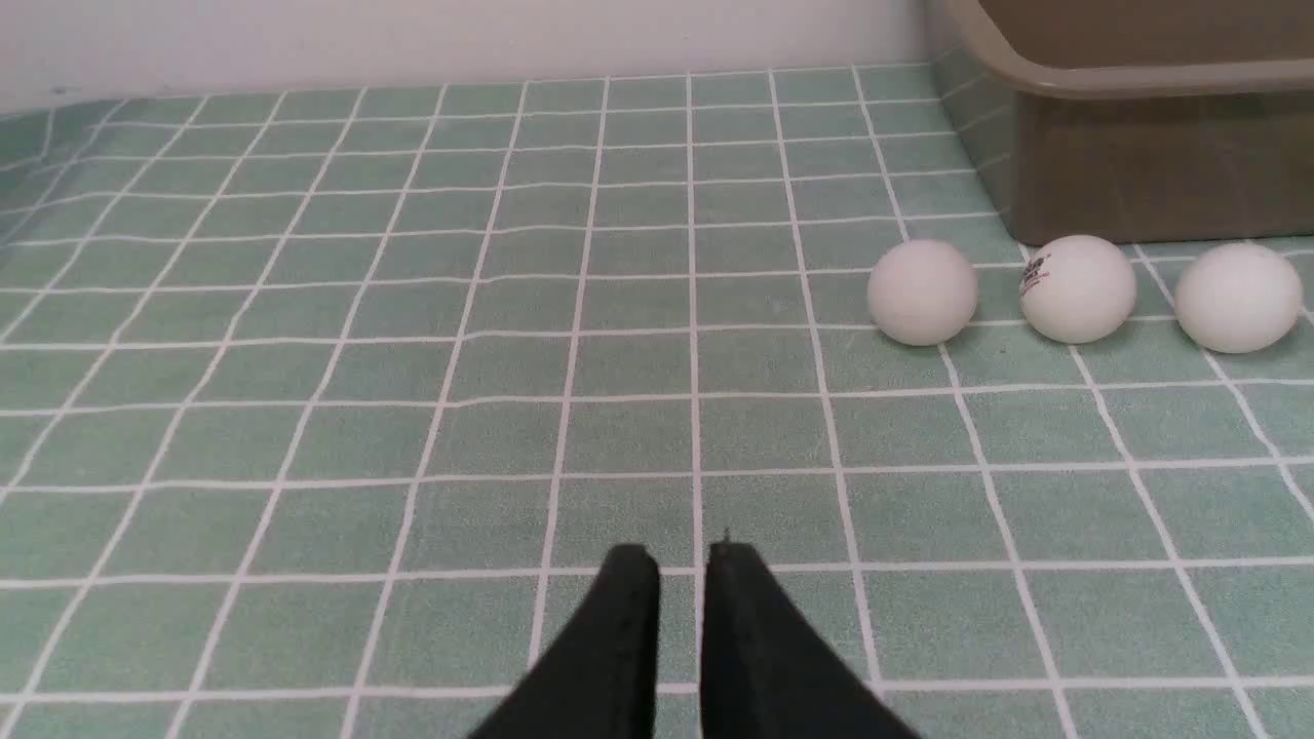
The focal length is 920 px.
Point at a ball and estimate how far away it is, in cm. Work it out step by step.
Location: (924, 275)
Opposite edges: (867, 293), (977, 293)
Apparent size = 977 − 867 = 110 px
Real size ≈ 3.9 cm
Depth = focal length × real size / apparent size = 920 × 3.9 / 110 = 32.6 cm
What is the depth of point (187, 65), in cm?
56.9
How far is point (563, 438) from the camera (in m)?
0.330
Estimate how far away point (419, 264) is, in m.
0.414
